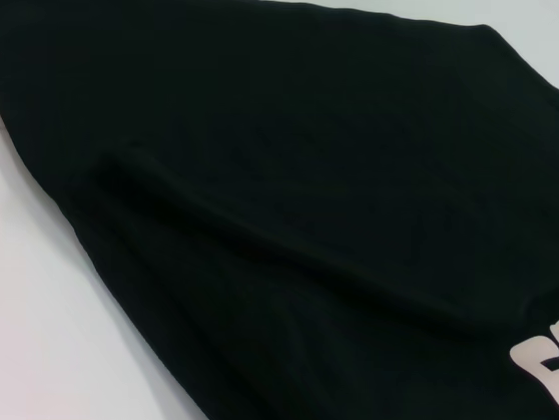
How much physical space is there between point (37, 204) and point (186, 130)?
0.334 ft

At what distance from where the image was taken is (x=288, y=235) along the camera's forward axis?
296mm

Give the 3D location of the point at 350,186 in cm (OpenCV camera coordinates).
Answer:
(4.1, -1.4, 35.8)

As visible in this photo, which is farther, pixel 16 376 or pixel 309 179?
pixel 309 179

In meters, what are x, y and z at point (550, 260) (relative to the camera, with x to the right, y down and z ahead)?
(0.163, 0.030, 0.373)

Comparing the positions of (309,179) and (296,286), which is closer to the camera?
(296,286)

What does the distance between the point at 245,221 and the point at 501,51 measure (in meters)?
0.44

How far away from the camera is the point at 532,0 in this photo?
0.85m

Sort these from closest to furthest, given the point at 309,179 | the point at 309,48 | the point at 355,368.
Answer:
the point at 355,368 < the point at 309,179 < the point at 309,48

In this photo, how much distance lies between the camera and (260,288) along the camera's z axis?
264mm

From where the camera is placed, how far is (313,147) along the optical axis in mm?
375

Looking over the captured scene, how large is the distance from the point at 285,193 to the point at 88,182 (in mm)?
105

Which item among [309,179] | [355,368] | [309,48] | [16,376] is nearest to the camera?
[16,376]

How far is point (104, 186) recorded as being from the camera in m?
0.28

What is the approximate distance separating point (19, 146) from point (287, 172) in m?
0.14

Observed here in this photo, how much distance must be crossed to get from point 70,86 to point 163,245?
12.1 centimetres

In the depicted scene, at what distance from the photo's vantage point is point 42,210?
262 mm

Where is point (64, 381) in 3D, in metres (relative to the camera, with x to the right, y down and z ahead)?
(-0.073, 0.059, 0.210)

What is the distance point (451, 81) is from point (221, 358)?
0.36m

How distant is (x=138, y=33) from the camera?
39.5 centimetres

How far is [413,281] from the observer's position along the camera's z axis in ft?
1.02

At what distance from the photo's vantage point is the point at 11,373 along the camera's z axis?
206 mm

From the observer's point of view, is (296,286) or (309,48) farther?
(309,48)
